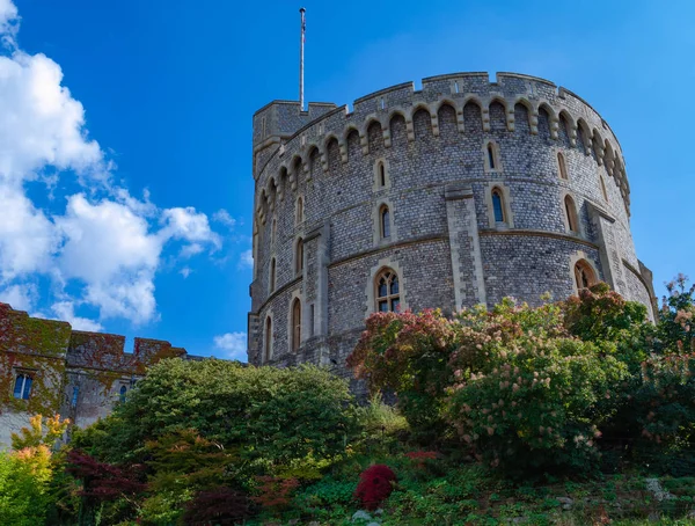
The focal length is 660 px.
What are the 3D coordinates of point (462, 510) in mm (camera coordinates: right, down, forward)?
(2054, 4408, 11703)

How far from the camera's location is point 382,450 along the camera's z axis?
1602cm

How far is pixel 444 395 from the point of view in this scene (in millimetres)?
14891

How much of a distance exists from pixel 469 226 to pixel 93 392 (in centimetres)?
1690

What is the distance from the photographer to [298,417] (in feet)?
51.5

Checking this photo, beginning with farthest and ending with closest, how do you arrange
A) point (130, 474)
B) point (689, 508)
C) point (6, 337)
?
point (6, 337)
point (130, 474)
point (689, 508)

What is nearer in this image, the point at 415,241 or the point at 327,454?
the point at 327,454

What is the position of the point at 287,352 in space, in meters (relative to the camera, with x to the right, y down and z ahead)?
(-2.20, 3.32, 24.27)

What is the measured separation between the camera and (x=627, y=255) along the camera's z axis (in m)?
25.3

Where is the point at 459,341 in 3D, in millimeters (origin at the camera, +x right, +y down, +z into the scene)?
(2498, 1747, 14672)

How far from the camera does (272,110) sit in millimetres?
33000

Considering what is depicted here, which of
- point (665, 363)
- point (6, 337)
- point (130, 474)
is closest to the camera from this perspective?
point (665, 363)

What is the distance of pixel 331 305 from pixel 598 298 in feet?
32.5

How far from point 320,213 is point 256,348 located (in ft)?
21.2

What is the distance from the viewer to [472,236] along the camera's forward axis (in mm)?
21328

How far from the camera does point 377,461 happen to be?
49.6ft

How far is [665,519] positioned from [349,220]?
15.8 metres

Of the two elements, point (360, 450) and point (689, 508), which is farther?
point (360, 450)

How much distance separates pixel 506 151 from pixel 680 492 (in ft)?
47.9

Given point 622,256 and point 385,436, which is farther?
point 622,256

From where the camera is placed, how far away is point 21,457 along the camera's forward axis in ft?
57.3

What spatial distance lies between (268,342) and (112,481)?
12.4 m

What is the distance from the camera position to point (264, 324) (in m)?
27.3
